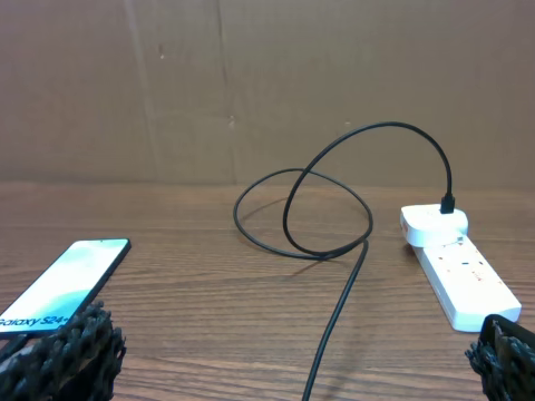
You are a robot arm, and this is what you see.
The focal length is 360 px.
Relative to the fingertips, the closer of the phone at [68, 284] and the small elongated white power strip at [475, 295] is the small elongated white power strip.
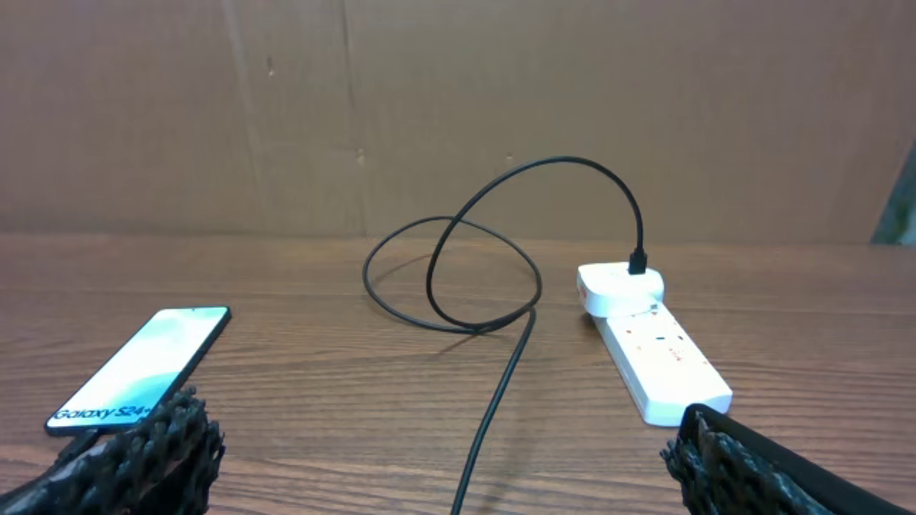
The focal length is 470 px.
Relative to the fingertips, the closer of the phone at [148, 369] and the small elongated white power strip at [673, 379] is the small elongated white power strip.
